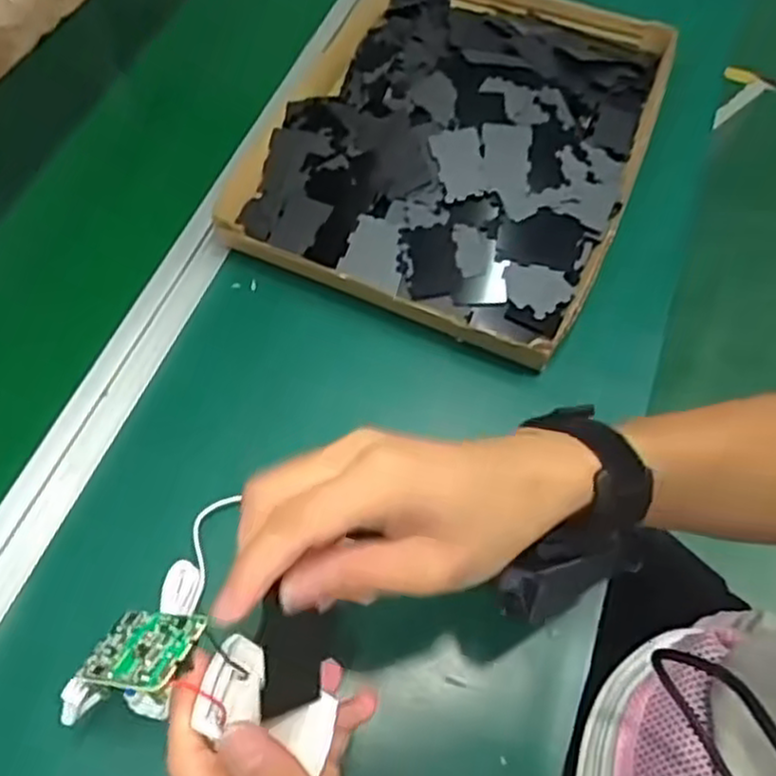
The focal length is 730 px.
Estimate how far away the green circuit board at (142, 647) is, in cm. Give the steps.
Endpoints: (76, 675), (206, 619)
Actual span ~ 5.7 cm
Span in pixels = sqrt((206 - 76)**2 + (675 - 619)**2) = 142 px
Depth = focal length * actual span / span in pixels = 730 * 5.7 / 142 = 29.3 cm
